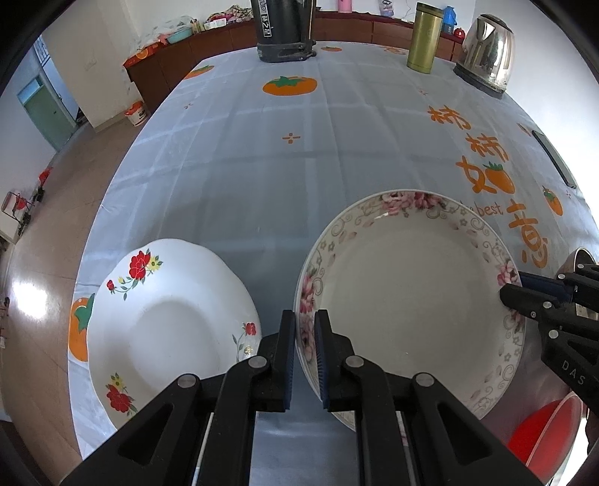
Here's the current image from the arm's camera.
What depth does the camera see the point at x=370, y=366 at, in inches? Around 2.8 in.
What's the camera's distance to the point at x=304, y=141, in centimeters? Maybe 23.5 cm.
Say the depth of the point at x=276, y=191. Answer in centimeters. Looks like 20.8 cm.
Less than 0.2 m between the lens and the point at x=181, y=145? no
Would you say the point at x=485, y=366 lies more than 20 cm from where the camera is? no
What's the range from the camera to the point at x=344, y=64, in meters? About 0.342 m from the camera.
